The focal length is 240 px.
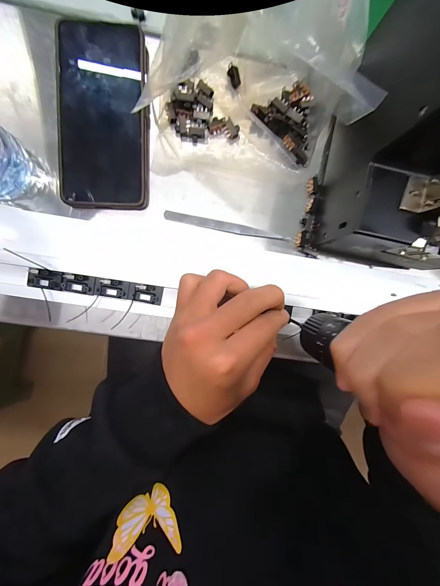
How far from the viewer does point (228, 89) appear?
0.798 feet

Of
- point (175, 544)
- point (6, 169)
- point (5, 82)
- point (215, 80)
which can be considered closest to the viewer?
point (175, 544)

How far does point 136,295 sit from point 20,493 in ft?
0.56

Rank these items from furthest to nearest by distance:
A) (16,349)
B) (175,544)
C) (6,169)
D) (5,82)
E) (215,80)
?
1. (16,349)
2. (5,82)
3. (215,80)
4. (6,169)
5. (175,544)

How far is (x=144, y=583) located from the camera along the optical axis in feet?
0.47

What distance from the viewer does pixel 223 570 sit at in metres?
0.18

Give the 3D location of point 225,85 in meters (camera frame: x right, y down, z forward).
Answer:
(0.005, -0.207, 0.243)

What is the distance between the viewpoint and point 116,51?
0.747 ft

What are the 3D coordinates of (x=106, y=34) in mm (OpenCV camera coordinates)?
(-105, -239, 226)

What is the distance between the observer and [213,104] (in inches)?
9.67

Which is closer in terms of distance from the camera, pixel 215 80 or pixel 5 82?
pixel 215 80

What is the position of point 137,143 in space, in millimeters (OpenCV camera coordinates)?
(-79, -143, 232)

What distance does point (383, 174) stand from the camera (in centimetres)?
18.0

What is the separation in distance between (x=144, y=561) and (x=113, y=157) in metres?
0.31

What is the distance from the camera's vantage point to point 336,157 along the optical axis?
9.56 inches

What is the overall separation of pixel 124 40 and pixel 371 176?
0.835ft

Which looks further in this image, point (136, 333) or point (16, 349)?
point (16, 349)

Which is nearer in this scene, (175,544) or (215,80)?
(175,544)

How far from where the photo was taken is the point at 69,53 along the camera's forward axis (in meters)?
0.22

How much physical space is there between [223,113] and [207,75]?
0.115ft

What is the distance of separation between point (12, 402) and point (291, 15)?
50.76 inches

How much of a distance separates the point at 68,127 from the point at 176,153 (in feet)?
0.32

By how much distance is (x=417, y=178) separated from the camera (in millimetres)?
179
